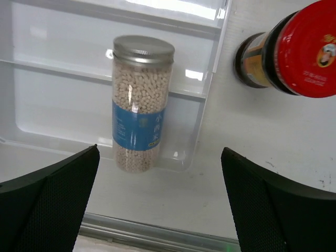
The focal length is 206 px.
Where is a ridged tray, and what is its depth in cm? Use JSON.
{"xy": [63, 110], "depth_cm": 29.2}
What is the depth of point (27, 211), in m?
0.075
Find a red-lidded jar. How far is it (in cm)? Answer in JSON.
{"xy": [299, 50], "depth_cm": 14.2}
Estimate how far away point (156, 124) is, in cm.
22.0
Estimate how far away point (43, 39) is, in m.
0.267
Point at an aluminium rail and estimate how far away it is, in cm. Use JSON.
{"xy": [157, 233], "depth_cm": 34.8}
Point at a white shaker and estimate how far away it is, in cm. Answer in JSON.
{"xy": [140, 105], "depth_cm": 19.9}
